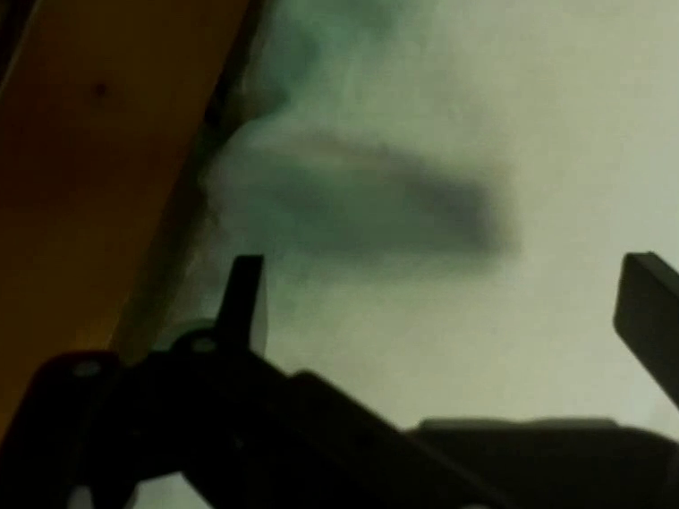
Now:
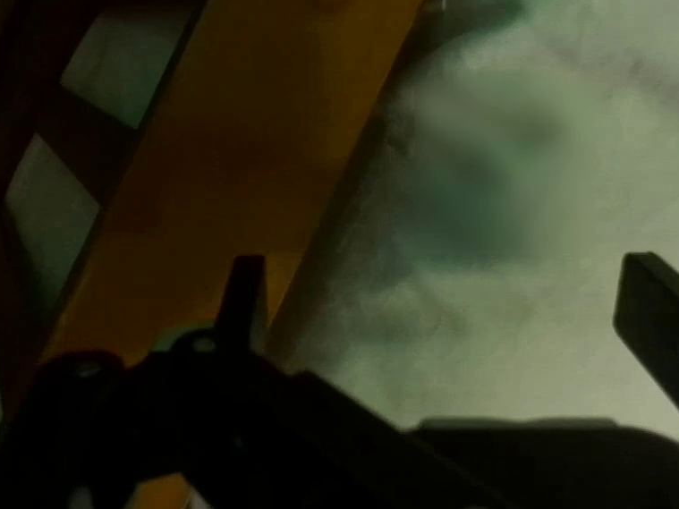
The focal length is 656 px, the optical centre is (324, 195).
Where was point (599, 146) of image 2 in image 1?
[357, 220]
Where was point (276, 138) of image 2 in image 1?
[74, 223]
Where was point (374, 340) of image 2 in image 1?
hidden
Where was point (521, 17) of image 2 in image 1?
[289, 106]
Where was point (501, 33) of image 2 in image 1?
[274, 120]
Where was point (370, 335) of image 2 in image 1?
hidden
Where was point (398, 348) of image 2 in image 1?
hidden
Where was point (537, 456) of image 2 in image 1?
on the gripper
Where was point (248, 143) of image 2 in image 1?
[44, 231]
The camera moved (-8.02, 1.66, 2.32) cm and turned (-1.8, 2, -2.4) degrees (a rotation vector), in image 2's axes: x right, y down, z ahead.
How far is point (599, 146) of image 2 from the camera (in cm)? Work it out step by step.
In image 1: (357, 220)
Lens distortion: small
Corrected for the turn = (357, 220) rotated by (1.8, -2, 2.4) degrees = (333, 200)
Shift in x = 333 - 599 = -266 px
Pixels from centre = 333 - 324 = 9 px
Depth = (focal length * move right - pixels from centre * move ahead) / shift = (656 * (-8.02) - 9 * 2.32) / (-266) = (-5261.12 - 20.88) / (-266) = -5282 / (-266) = 19.9 cm
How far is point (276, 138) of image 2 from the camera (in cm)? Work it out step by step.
In image 1: (74, 223)
Lens distortion: small
Corrected for the turn = (74, 223) rotated by (1.8, -2, 2.4) degrees = (47, 192)
Shift in x = 47 - 276 = -229 px
Pixels from centre = 47 - 324 = -277 px
Depth = (focal length * move right - pixels from centre * move ahead) / shift = (656 * (-8.02) - (-277) * 2.32) / (-229) = (-5261.12 - (-642.64)) / (-229) = -4618.48 / (-229) = 20.2 cm
